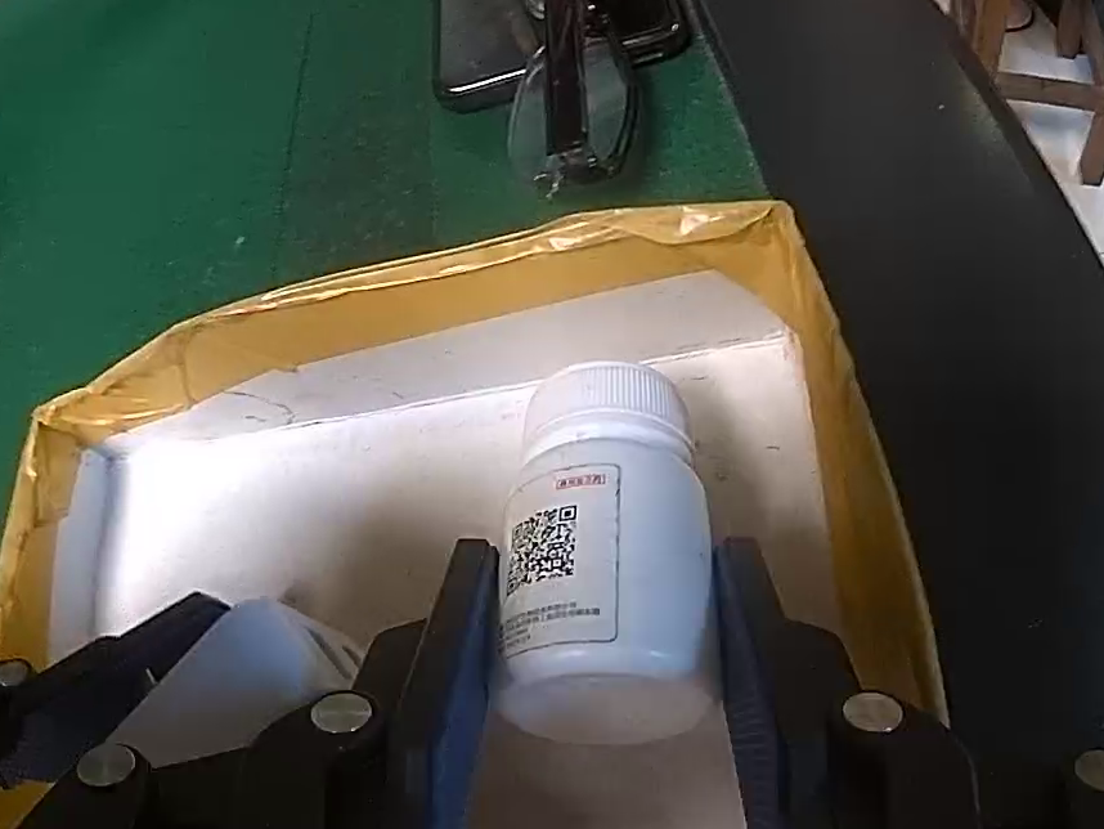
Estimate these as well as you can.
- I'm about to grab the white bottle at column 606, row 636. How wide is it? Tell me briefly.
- Measured across, the white bottle at column 606, row 636 comes to 0.03 meters.
